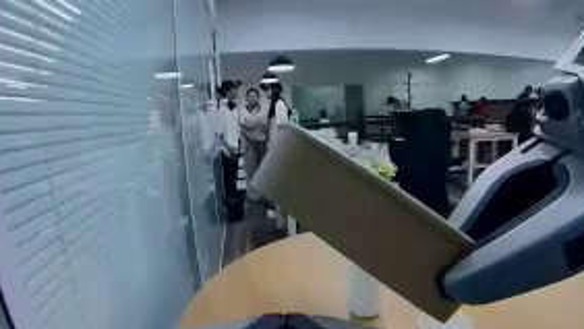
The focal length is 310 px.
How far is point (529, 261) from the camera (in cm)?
11.7
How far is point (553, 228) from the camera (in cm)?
11.1
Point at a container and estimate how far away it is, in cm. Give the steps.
Pixel: (361, 220)
Endpoints: (343, 255), (392, 183)
Size in pixels = sqrt((392 - 343)**2 + (255 - 183)**2) = 87 px
True size ~ 4.7 cm
Depth = focal length * true size / size in pixels = 310 * 4.7 / 87 = 16.7 cm
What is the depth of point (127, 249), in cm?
69.0
